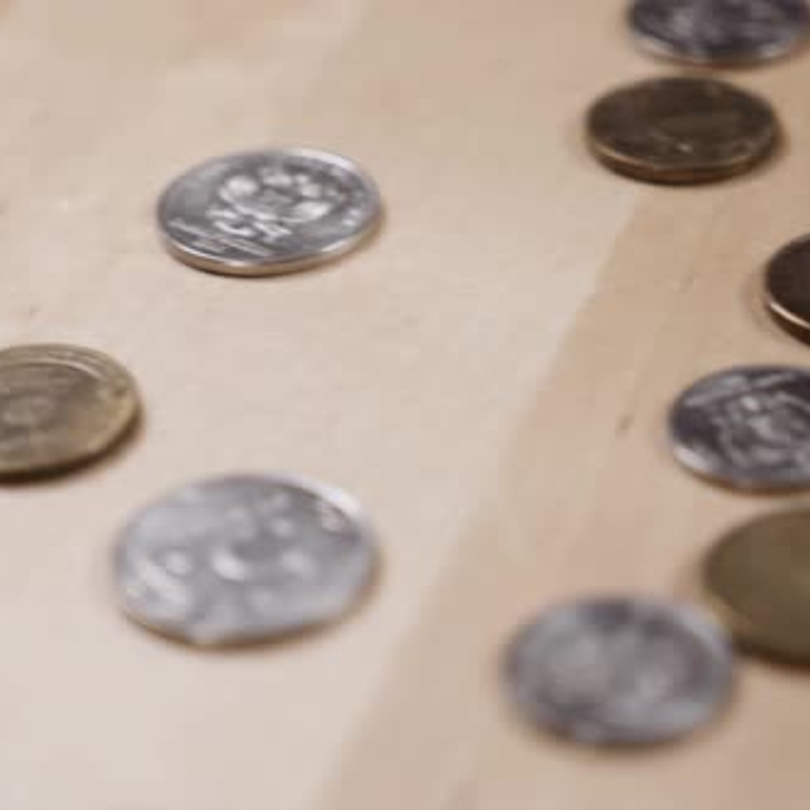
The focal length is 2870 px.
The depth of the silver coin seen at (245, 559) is 11 in.
